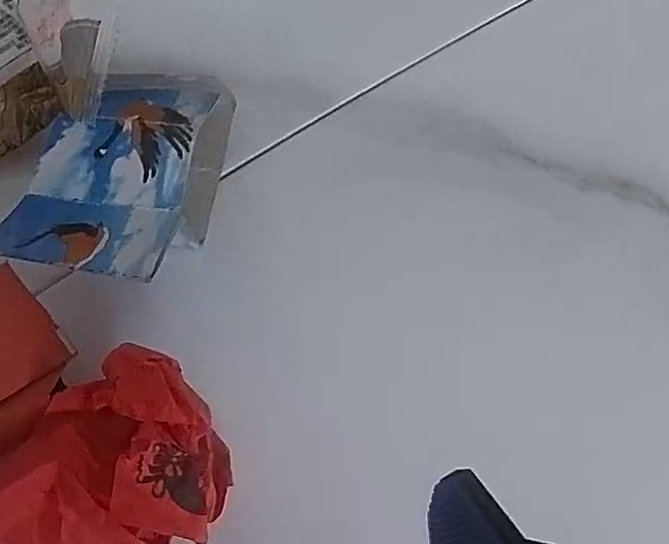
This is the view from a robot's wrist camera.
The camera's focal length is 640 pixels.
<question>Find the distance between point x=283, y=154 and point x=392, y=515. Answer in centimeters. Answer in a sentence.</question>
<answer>Measured point to point, point x=283, y=154 and point x=392, y=515 are 12.7 centimeters apart.</answer>
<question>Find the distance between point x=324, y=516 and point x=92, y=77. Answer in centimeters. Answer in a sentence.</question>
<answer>Measured point to point, point x=324, y=516 and point x=92, y=77 are 14.7 centimeters apart.</answer>
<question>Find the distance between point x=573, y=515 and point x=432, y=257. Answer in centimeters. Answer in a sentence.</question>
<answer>Measured point to point, point x=573, y=515 and point x=432, y=257 are 9.5 centimeters apart.</answer>
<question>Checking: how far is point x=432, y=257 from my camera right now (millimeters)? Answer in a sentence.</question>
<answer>Seen from the camera, point x=432, y=257 lies at a depth of 212 millimeters.</answer>
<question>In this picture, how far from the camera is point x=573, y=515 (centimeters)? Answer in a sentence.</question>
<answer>Point x=573, y=515 lies at roughly 17.9 centimeters from the camera.</answer>
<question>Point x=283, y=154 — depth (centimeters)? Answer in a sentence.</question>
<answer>From where the picture was taken, point x=283, y=154 is about 22.6 centimeters away.</answer>
